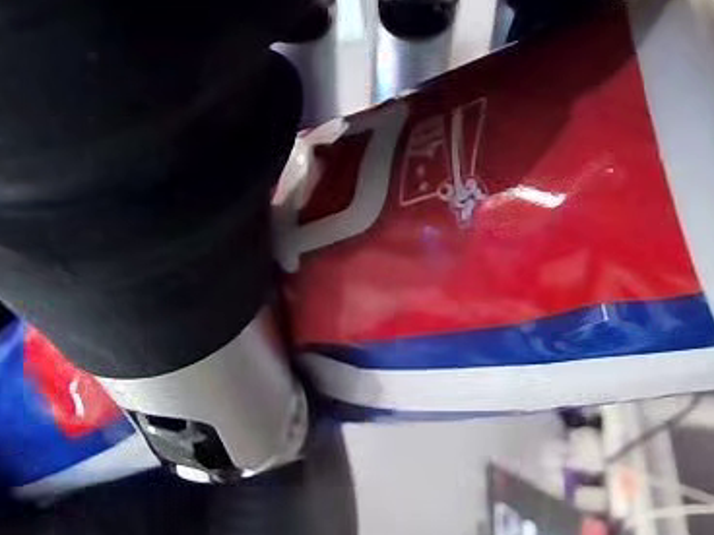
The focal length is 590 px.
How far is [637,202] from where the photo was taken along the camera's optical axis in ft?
0.215

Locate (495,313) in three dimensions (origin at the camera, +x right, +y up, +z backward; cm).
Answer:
(1.8, -0.6, -7.7)

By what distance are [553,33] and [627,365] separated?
0.044 metres

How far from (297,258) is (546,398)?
0.041m

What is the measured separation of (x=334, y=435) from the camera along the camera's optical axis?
120 mm

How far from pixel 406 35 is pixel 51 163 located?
0.094 meters

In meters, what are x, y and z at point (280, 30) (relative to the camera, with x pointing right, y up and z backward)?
(-0.009, 0.028, -0.066)

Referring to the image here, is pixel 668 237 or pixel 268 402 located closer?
pixel 668 237

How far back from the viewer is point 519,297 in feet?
0.245

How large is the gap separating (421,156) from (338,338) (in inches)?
1.15

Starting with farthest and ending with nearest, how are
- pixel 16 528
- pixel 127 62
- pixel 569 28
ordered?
1. pixel 16 528
2. pixel 569 28
3. pixel 127 62

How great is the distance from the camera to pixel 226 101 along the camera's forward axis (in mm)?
58

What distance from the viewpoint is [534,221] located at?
0.072m

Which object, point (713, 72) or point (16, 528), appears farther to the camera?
point (16, 528)

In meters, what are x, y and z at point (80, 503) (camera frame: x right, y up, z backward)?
(-0.068, -0.058, -0.150)

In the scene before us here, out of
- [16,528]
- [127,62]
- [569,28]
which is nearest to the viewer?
[127,62]

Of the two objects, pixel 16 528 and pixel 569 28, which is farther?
pixel 16 528

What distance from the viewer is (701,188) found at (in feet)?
0.202

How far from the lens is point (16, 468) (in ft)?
0.488

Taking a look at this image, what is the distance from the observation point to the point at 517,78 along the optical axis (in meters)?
0.073

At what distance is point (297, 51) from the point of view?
0.118 meters
